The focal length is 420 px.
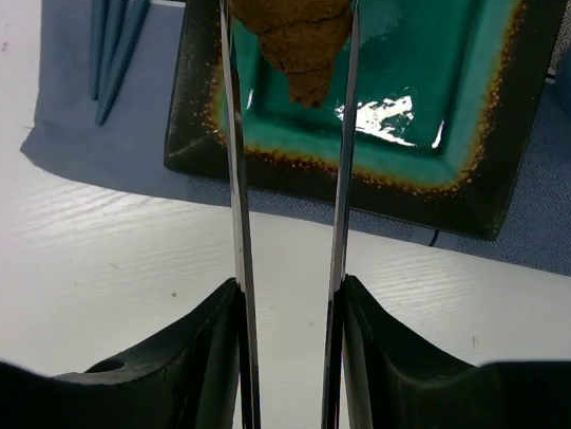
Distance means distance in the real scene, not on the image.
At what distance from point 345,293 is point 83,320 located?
235 mm

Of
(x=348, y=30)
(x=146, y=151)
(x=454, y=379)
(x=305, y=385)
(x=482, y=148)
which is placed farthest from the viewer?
(x=305, y=385)

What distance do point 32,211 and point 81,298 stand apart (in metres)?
0.066

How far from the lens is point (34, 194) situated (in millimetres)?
284

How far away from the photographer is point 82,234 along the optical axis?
0.938 feet

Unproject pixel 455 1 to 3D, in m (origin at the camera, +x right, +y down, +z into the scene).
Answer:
(0.097, -0.122, 0.236)

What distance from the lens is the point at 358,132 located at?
0.824 feet

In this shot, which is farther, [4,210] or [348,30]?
[4,210]

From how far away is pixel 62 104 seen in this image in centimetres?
26.9

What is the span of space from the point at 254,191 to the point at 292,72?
81 millimetres

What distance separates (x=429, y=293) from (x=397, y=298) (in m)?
0.022

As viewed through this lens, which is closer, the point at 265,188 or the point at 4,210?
the point at 265,188

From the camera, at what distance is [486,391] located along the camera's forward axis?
0.033 m

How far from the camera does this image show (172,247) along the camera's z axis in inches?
11.17

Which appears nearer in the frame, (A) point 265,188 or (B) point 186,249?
(A) point 265,188

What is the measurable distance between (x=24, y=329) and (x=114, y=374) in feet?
0.914

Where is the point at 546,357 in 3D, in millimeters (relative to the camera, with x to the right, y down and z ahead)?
(183, 100, 277)

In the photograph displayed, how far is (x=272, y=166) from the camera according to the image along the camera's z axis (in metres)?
0.256

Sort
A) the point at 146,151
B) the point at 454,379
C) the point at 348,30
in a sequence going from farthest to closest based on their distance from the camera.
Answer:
the point at 146,151 > the point at 348,30 > the point at 454,379

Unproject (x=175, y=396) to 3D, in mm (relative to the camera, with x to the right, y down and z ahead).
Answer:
(-18, 30, 68)

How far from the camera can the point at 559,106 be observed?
9.82 inches

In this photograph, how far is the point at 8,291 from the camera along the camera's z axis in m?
0.293

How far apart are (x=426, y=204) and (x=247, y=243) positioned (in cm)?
11.8
